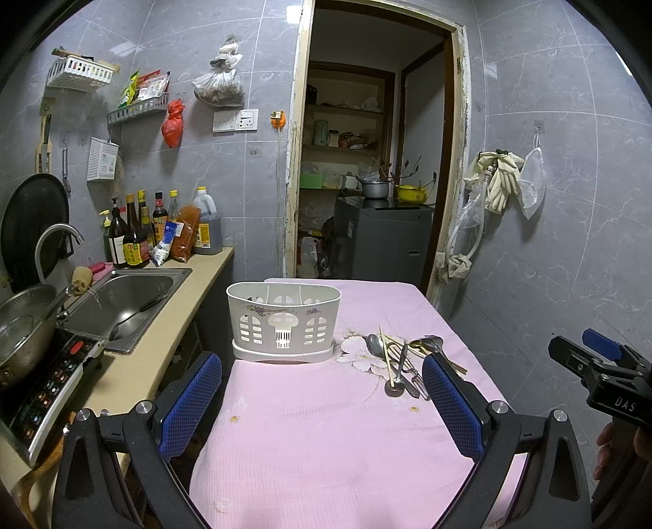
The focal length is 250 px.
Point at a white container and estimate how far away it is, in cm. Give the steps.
Location: (281, 322)
Opposite edges: (231, 321), (334, 323)
Span in the image = √((334 − 231)² + (323 − 321)²) = 103 px
True span ≈ 17.3 cm
Depth = focal length × true span / span in the image = 250 × 17.3 / 103 = 42.0 cm
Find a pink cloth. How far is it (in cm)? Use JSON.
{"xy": [309, 445], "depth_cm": 28.4}
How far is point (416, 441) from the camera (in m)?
0.285
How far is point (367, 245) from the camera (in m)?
1.393
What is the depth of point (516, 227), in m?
0.726
